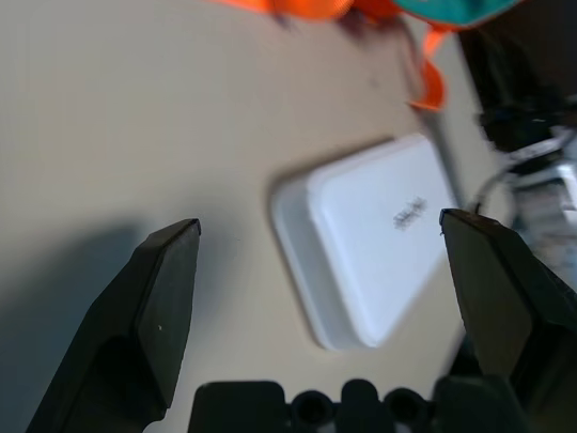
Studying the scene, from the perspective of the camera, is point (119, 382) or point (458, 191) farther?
point (458, 191)

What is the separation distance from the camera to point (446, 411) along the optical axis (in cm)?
6.1

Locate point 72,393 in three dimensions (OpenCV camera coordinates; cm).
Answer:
(-3.4, 2.8, 6.7)

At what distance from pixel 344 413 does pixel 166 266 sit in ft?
0.173

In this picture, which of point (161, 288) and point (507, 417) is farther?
point (161, 288)

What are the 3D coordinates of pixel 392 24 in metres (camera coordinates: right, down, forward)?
(0.111, -0.205, 0.446)

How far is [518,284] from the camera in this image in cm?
8.2

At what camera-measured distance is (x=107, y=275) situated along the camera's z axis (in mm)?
135

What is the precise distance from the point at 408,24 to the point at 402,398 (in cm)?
51.4

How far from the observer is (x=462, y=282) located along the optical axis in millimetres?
109

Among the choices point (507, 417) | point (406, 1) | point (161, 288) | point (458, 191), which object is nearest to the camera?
point (507, 417)

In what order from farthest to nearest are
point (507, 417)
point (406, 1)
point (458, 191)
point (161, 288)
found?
1. point (458, 191)
2. point (406, 1)
3. point (161, 288)
4. point (507, 417)

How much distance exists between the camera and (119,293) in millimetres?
86

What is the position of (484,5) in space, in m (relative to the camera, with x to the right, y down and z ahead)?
(0.143, -0.153, 0.303)

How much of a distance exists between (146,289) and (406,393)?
2.09 inches

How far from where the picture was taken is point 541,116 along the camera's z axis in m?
0.346

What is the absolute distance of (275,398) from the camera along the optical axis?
6.5 cm

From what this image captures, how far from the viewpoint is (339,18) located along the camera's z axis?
33.6 centimetres

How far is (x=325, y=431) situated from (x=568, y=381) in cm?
4.5

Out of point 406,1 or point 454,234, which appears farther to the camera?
point 406,1

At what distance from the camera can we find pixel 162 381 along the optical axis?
8.9 centimetres

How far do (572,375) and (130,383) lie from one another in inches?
3.14

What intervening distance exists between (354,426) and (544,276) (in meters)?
0.052
